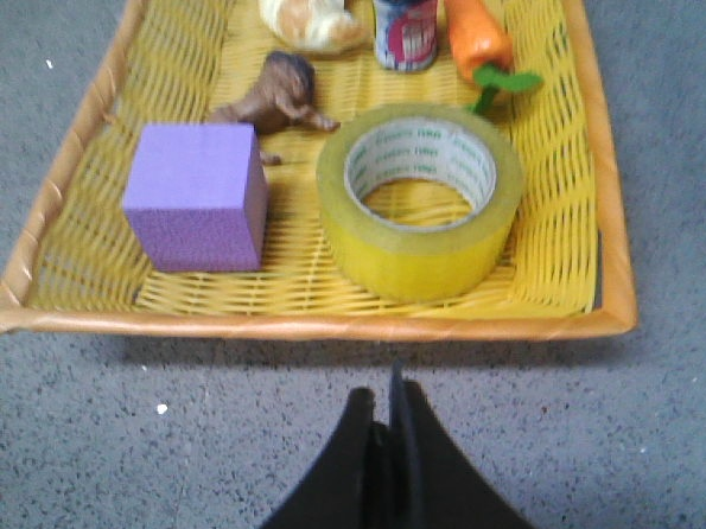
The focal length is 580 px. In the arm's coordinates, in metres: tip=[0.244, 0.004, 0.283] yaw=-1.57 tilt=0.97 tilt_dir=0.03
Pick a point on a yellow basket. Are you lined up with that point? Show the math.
Yellow basket: at (183, 58)
Where the gripper would land if it went straight down: below the image
Offset right in the image ≈ -0.146 m
Offset up in the image ≈ 0.324 m
Image right, in the arm's axes = (cos(yaw), sin(yaw)) = (cos(-1.57), sin(-1.57)) = (0.001, -1.000)
Image up, in the arm's axes = (-sin(yaw), cos(yaw)) = (1.000, 0.001)
Move = offset right × image right + offset up × image up = -0.146 × (0.001, -1.000) + 0.324 × (1.000, 0.001) = (0.324, 0.146) m
Target = tip + move = (0.244, 0.004) + (0.324, 0.146) = (0.568, 0.150) m
Length of the move = √(0.324² + 0.146²) = 0.355 m
Lined up (within 0.02 m)? 0.355 ≥ 0.02, so no
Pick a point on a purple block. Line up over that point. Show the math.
Purple block: at (196, 195)
Where the gripper would land if it went straight down: below the image
Offset right in the image ≈ -0.097 m
Offset up in the image ≈ 0.157 m
Image right, in the arm's axes = (cos(yaw), sin(yaw)) = (cos(-1.57), sin(-1.57)) = (0.001, -1.000)
Image up, in the arm's axes = (-sin(yaw), cos(yaw)) = (1.000, 0.001)
Move = offset right × image right + offset up × image up = -0.097 × (0.001, -1.000) + 0.157 × (1.000, 0.001) = (0.157, 0.097) m
Target = tip + move = (0.244, 0.004) + (0.157, 0.097) = (0.401, 0.101) m
Length of the move = √(0.157² + 0.097²) = 0.185 m
Already lined up (within 0.02 m)? 0.185 ≥ 0.02, so no
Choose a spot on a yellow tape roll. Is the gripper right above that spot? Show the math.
Yellow tape roll: at (446, 145)
Where the gripper would land if it went straight down: below the image
Offset right in the image ≈ 0.031 m
Offset up in the image ≈ 0.216 m
Image right, in the arm's axes = (cos(yaw), sin(yaw)) = (cos(-1.57), sin(-1.57)) = (0.001, -1.000)
Image up, in the arm's axes = (-sin(yaw), cos(yaw)) = (1.000, 0.001)
Move = offset right × image right + offset up × image up = 0.031 × (0.001, -1.000) + 0.216 × (1.000, 0.001) = (0.216, -0.031) m
Target = tip + move = (0.244, 0.004) + (0.216, -0.031) = (0.460, -0.027) m
Length of the move = √(0.216² + (-0.031)²) = 0.218 m
Lined up (within 0.02 m)? 0.218 ≥ 0.02, so no
